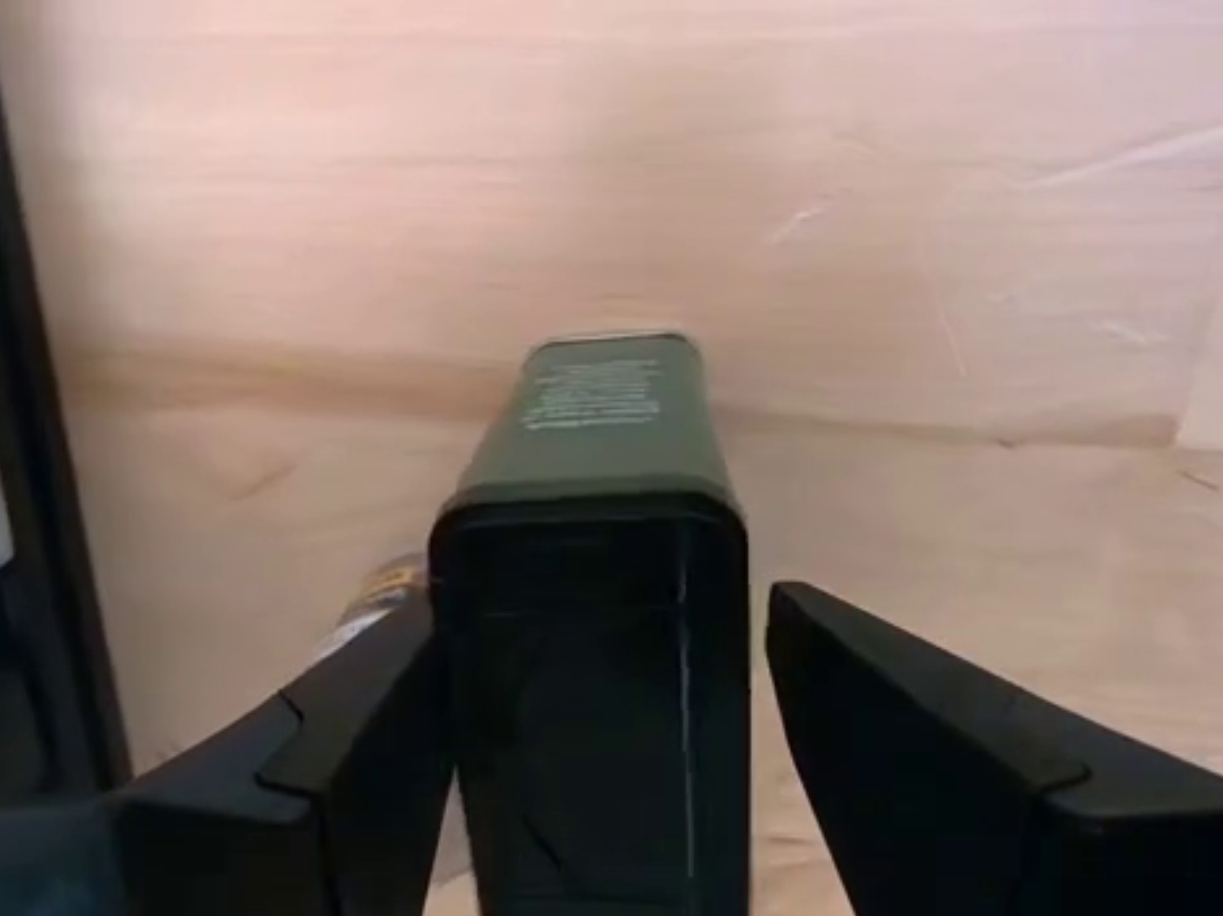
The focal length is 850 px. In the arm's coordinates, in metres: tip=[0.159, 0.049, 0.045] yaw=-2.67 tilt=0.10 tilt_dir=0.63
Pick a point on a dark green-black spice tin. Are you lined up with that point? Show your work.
Dark green-black spice tin: pixel (595, 447)
Where the gripper would land: (604, 625)
Error right in the picture ≈ -0.002 m
Error up in the picture ≈ 0.026 m
Picture right, in the arm's axes = (cos(yaw), sin(yaw)) = (cos(-2.67), sin(-2.67)) = (-0.891, -0.454)
Picture up, in the arm's axes = (-sin(yaw), cos(yaw)) = (0.454, -0.891)
Move = error right · picture right + error up · picture up = -0.002 · (-0.891, -0.454) + 0.026 · (0.454, -0.891) = (0.014, -0.022) m
Target = tip + move = (0.159, 0.049) + (0.014, -0.022) = (0.173, 0.027) m
Distance to move = √(0.014² + (-0.022)²) = 0.026 m
Lined up (within 0.02 m)? 0.026 ≥ 0.02, so no
